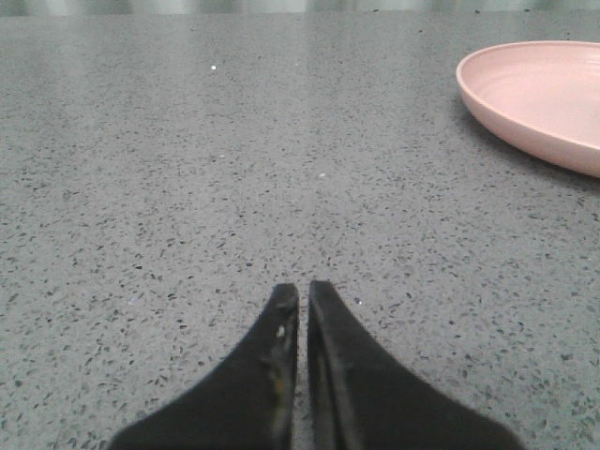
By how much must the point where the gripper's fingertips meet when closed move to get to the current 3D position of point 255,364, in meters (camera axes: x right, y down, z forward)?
(-0.007, -0.008, -0.043)

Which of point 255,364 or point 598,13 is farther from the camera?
point 598,13

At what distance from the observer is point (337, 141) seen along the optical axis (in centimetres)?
29.4

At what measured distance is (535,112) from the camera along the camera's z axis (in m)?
0.325

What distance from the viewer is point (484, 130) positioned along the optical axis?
1.000ft

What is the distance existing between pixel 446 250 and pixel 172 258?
0.121 meters

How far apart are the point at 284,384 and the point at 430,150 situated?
0.780 ft

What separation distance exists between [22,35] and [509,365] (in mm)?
562

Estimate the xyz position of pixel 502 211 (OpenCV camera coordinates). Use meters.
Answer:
(0.100, 0.003, 0.230)

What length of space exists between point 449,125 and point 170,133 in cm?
18.6

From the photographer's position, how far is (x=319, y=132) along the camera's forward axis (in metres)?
0.305

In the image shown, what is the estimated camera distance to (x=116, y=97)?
1.163 feet

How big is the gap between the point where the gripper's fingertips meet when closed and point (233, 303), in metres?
0.068

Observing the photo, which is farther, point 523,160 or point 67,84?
point 67,84

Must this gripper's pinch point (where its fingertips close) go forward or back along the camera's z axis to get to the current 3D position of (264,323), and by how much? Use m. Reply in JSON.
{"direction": "back", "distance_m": 0.028}

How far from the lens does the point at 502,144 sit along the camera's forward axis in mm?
288

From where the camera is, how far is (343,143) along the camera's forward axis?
0.953 feet

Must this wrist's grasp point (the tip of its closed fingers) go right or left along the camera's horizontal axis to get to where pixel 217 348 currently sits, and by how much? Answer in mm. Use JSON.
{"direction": "left", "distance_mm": 29}

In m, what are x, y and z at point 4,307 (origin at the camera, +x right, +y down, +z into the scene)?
(-0.113, 0.038, 0.178)

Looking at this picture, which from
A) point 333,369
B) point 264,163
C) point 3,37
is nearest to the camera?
point 333,369

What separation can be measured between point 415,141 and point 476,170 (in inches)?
1.82

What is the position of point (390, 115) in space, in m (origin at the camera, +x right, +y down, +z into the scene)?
(0.064, -0.064, 0.328)

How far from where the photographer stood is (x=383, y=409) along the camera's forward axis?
60 mm

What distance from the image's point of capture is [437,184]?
251 mm

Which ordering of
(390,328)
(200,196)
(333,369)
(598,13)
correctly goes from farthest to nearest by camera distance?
(598,13) > (200,196) > (390,328) > (333,369)

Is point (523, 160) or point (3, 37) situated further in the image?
point (3, 37)

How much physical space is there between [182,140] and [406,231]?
0.157 m
